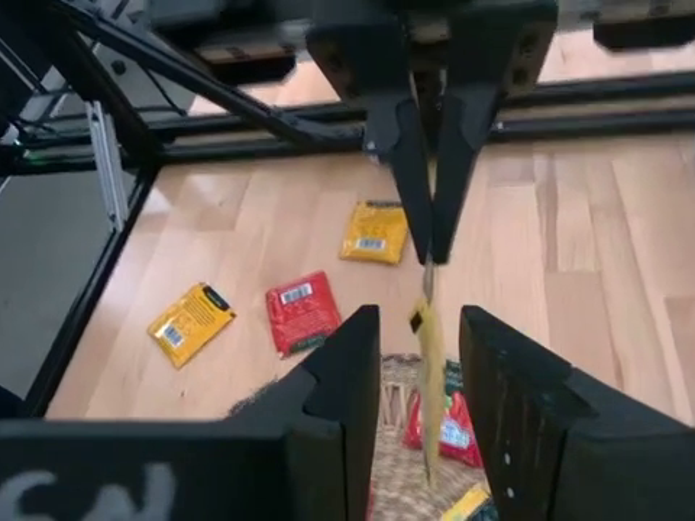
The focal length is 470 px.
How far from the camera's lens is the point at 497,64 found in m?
0.144

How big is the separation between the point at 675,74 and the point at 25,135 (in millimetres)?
846

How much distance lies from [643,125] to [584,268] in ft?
0.604

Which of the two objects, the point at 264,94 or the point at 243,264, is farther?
the point at 264,94

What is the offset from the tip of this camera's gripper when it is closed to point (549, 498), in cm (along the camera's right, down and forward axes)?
(1.3, 1.6, -4.5)

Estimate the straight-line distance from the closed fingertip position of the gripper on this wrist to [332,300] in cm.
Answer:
35.0

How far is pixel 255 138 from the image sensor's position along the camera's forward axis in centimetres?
60.2

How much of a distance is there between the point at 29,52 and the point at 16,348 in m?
1.889

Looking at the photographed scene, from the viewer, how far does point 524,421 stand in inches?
2.79

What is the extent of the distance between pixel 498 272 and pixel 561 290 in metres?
0.056

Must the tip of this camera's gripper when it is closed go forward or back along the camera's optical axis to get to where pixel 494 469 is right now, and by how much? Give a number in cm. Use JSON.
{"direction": "back", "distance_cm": 2.5}

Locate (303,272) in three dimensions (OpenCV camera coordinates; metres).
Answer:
(-0.045, 0.012, 0.487)

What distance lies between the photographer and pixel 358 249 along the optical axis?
480 mm

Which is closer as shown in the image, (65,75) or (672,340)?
(672,340)

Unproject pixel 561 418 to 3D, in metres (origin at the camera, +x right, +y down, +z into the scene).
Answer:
(0.028, 0.021, 0.061)

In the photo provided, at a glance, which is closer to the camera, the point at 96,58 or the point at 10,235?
the point at 96,58

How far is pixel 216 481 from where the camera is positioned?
0.035m

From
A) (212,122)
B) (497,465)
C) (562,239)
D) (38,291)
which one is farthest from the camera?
(38,291)

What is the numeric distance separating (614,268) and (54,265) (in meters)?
1.888

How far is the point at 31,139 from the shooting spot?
2.283ft

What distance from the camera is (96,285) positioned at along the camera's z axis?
21.24 inches

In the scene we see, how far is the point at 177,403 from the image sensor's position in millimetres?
439

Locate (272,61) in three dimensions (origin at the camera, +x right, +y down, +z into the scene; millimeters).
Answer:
(-31, -83, 196)

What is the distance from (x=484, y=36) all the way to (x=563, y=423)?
12.1cm

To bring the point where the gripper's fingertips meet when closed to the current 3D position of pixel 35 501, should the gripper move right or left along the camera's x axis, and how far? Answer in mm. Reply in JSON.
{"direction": "left", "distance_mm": 39}

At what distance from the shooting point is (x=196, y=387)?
0.444m

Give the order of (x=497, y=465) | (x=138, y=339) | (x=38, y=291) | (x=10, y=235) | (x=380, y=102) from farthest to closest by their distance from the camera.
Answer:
(x=10, y=235) > (x=38, y=291) > (x=138, y=339) > (x=380, y=102) > (x=497, y=465)
